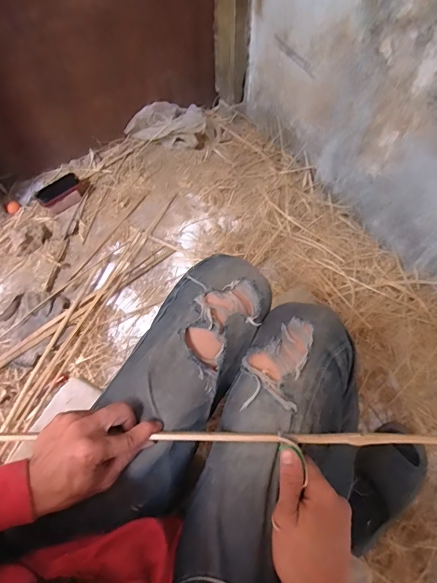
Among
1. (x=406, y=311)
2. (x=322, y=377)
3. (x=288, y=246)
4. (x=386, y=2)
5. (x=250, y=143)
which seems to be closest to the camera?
(x=322, y=377)

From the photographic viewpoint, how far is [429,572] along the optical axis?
686 mm

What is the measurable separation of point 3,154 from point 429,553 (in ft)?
4.798

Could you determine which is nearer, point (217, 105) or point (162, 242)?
point (162, 242)

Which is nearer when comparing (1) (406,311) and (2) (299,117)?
(1) (406,311)

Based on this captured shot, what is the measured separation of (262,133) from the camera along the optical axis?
1.259 meters

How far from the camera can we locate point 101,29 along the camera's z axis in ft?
3.320

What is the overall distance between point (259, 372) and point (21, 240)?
877 millimetres

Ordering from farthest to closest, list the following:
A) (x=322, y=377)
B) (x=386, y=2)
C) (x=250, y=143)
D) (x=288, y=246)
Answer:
(x=250, y=143) → (x=288, y=246) → (x=386, y=2) → (x=322, y=377)

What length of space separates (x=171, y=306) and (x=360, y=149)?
2.368 ft

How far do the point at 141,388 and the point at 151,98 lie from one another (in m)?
1.065

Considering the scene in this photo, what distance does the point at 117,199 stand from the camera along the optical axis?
113.4cm

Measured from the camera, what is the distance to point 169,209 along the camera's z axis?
1.125 meters

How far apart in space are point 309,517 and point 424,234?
75.6 centimetres

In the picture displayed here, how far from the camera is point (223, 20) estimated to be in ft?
3.523

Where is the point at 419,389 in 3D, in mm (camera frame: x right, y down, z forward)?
(463, 225, 855)

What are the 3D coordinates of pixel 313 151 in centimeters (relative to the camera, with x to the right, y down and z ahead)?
(27.7, -40.6, 108.2)

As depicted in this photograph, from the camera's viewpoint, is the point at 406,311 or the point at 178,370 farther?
the point at 406,311

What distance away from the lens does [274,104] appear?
3.827ft

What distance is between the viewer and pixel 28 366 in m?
0.884

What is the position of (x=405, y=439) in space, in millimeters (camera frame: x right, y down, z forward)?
(197, 155, 390)

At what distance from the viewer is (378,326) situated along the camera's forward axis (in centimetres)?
88.3

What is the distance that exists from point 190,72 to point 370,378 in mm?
1063
